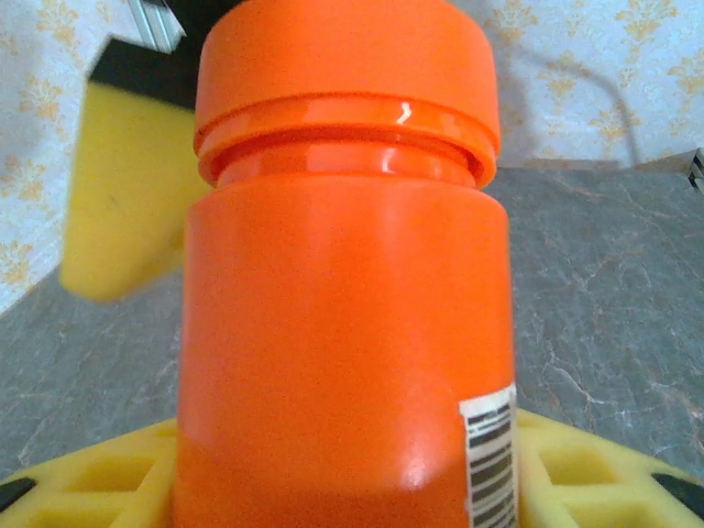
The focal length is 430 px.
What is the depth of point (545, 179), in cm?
53.5
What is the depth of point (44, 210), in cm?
50.0
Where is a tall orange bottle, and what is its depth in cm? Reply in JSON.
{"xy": [348, 395], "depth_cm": 4.8}
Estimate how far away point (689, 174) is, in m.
0.553
